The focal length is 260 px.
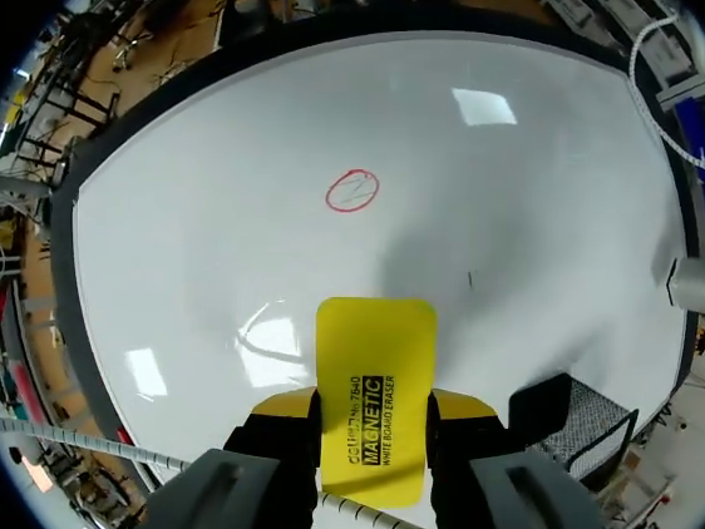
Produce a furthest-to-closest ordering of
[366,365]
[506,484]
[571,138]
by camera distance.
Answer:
1. [571,138]
2. [366,365]
3. [506,484]

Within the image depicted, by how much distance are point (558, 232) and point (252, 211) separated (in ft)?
0.822

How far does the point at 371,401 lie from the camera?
9.0cm

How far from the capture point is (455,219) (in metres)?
0.180

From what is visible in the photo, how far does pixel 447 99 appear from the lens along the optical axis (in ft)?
0.584

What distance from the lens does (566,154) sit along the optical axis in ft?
0.559

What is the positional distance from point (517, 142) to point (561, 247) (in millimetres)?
98

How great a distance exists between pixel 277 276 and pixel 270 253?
0.058 feet

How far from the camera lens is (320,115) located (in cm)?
18.5

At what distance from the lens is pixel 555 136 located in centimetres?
17.1

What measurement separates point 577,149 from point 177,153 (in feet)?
1.258

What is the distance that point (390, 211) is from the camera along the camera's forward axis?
0.183 m

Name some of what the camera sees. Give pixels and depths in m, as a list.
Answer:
- yellow eraser (376, 347): 0.094 m

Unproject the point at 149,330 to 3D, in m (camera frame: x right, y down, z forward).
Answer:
(-0.203, 0.061, 0.200)

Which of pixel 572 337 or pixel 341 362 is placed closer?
pixel 341 362

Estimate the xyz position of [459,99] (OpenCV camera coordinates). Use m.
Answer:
(0.086, -0.140, 0.177)

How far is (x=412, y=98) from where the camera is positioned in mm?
180

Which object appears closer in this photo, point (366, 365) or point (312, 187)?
point (366, 365)
